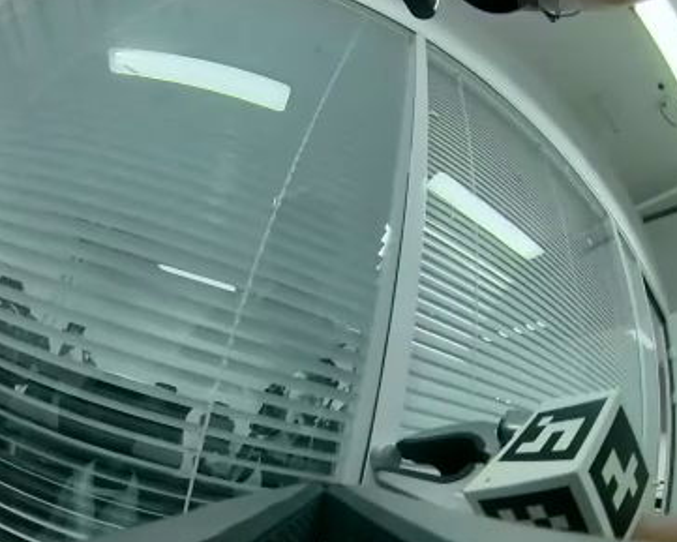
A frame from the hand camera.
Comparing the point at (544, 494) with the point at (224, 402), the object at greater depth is the point at (224, 402).
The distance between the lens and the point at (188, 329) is 23.9 cm.
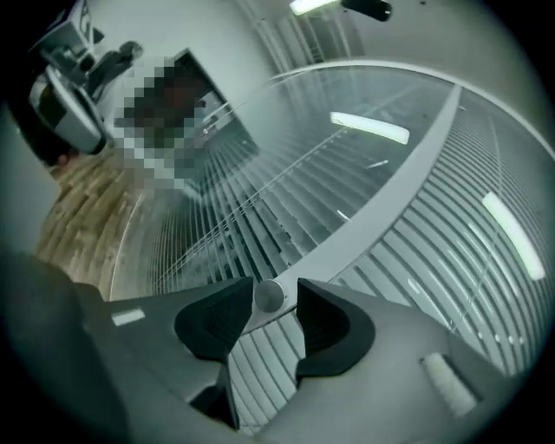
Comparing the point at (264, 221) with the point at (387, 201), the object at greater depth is the point at (264, 221).
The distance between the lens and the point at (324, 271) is 11.0 cm.
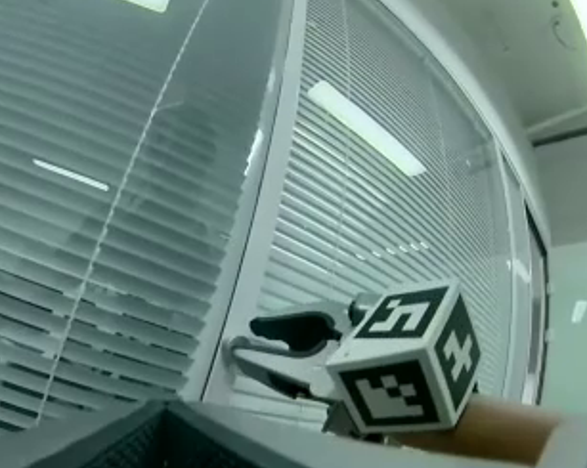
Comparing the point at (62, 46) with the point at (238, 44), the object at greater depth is the point at (238, 44).
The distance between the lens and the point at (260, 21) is 48.6 cm.
